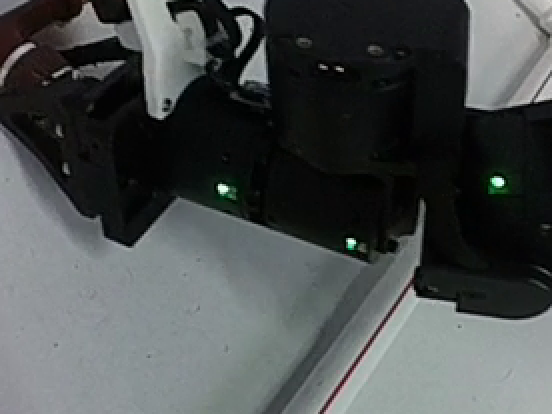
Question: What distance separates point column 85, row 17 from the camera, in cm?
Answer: The depth is 39.9 cm.

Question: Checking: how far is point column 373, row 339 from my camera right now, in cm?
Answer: 37.1 cm.

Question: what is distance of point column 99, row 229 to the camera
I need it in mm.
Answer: 339 mm, roughly.

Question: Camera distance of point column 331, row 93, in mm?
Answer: The depth is 215 mm.

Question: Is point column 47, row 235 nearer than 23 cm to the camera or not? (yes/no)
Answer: no

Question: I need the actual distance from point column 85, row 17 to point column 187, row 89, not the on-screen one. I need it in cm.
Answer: ~14.8 cm

